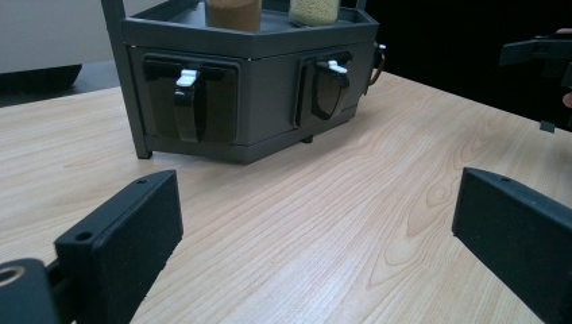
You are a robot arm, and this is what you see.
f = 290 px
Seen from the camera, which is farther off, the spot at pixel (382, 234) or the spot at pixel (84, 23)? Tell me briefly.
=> Farther: the spot at pixel (84, 23)
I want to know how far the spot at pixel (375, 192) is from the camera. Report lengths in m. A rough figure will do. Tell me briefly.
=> Somewhere near 0.30 m.
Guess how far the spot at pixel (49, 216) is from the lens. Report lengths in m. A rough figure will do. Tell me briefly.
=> Close to 0.23 m.
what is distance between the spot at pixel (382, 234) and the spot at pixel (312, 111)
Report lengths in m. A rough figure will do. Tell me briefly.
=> That's roughly 0.16 m.
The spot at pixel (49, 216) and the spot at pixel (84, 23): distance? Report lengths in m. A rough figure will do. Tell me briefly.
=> The distance is about 1.46 m.
